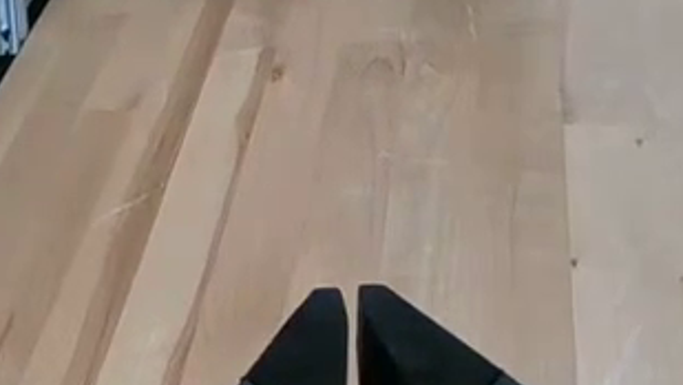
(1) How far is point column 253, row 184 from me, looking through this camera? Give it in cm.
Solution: 43.0 centimetres
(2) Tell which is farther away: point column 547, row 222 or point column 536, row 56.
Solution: point column 536, row 56
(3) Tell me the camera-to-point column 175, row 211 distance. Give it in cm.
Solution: 42.9 centimetres
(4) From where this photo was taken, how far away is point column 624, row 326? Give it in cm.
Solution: 33.5 centimetres
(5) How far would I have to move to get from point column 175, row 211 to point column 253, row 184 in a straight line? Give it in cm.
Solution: 5.0 centimetres
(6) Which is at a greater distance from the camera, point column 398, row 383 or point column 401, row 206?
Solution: point column 401, row 206
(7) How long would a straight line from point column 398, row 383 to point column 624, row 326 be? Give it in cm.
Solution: 28.8 centimetres
